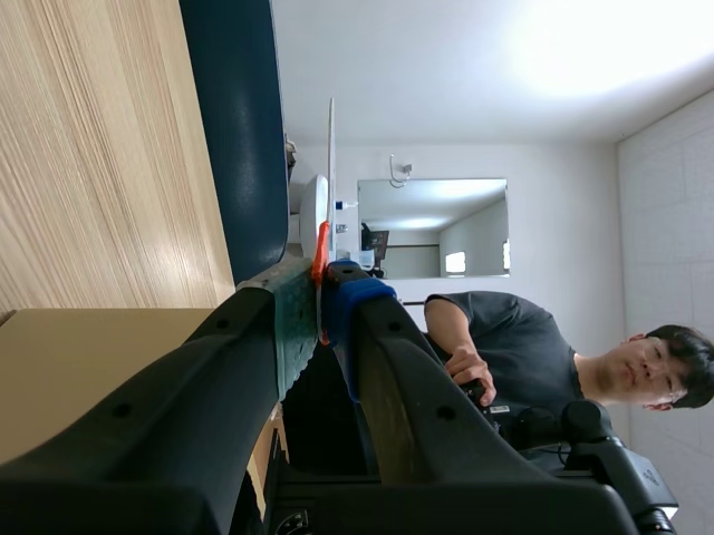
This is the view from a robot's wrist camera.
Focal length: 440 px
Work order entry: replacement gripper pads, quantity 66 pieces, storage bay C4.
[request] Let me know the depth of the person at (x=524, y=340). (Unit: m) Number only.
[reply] 1.083
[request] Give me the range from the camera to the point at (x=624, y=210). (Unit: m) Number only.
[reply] 2.623
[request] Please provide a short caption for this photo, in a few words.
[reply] Sideways gripper view of a man indoors
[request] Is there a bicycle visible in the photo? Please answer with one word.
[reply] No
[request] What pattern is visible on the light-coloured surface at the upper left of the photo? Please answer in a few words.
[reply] Streaked wood grain
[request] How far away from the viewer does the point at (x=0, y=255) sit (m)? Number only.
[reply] 0.209
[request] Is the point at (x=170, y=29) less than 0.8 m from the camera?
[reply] Yes.
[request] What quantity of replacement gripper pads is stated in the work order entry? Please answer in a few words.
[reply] 66 pieces
